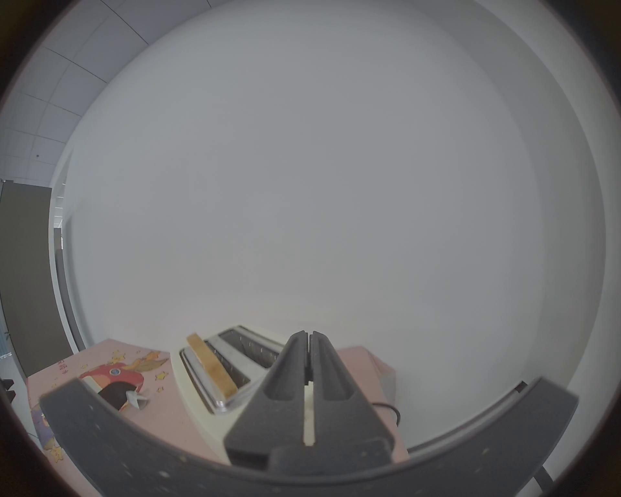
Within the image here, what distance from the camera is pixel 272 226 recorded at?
34.8cm

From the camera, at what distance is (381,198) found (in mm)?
328

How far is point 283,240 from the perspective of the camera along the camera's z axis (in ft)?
1.14

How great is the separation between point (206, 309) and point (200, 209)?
0.815 ft

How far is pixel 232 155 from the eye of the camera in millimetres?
342

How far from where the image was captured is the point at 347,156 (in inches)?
12.87

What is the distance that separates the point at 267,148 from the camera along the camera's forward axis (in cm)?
33.7

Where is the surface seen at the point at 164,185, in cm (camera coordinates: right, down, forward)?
(-40.3, -17.6, 35.8)

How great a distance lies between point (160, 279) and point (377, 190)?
61.2 cm

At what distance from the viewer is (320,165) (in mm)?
333

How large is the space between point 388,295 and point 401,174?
0.873 feet

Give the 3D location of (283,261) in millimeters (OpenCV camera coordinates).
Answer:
(-55, 29, 351)

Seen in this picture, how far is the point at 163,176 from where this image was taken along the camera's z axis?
0.36 meters

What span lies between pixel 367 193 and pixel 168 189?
0.51m

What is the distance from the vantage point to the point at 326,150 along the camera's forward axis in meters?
0.33

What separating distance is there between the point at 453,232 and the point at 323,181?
32.7cm

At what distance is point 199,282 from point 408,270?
493 mm

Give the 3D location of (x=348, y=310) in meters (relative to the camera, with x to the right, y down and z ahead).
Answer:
(0.084, 0.134, 0.346)
